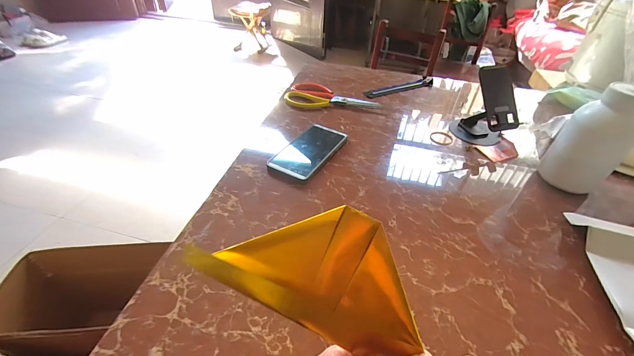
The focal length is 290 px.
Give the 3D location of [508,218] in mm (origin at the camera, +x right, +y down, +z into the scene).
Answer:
(273, 58, 420)

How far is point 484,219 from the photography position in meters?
0.417

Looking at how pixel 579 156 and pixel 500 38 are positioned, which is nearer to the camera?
pixel 579 156

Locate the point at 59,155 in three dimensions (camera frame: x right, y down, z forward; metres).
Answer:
(-1.167, -0.100, 1.334)

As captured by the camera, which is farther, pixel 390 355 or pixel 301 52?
pixel 301 52

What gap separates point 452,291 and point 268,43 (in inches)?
98.17

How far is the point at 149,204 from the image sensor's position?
4.620 ft

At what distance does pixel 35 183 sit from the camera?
0.993 metres

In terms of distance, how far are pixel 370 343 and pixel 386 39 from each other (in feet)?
3.793

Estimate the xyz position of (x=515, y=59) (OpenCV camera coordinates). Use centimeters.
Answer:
(141.5, -84.3, 209.4)

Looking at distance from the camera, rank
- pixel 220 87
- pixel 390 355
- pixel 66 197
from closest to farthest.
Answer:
pixel 390 355
pixel 66 197
pixel 220 87

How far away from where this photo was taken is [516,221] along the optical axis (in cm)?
41.7

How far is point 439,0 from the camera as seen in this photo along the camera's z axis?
1887 mm

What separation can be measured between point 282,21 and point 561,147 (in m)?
2.540

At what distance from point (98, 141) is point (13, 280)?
3.553 feet

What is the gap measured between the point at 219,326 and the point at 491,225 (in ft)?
1.213

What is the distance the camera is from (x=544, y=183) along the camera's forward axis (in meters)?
0.479

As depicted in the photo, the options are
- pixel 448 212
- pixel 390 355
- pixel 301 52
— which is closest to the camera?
pixel 390 355

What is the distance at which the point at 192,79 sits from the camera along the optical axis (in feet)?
6.766

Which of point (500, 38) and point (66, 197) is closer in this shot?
point (66, 197)

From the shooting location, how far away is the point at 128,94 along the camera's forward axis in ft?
5.789

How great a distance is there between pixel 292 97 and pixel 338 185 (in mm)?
286

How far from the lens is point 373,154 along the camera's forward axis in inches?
20.34
